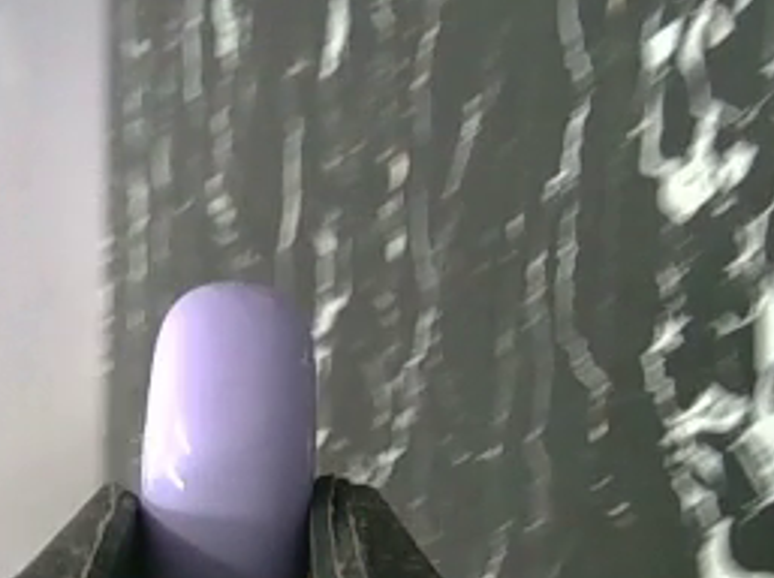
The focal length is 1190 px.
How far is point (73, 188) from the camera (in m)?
0.784
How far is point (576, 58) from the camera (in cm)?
26.5
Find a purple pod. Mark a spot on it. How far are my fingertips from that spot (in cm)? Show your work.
Where the fingertips would meet: at (232, 503), depth ≈ 14.9 cm
Purple pod: at (230, 386), depth ≈ 13.4 cm
Forward = object depth - fingertip depth = 13.4 - 14.9 = -1.5 cm
Right of the fingertips ≈ 0.1 cm
Down from the fingertips ≈ -1.5 cm
Total distance = sqrt(forward^2 + right^2 + down^2) = sqrt((-1.5)^2 + 0.1^2 + (-1.5)^2) = 2.1 cm
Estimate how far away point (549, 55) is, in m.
0.275
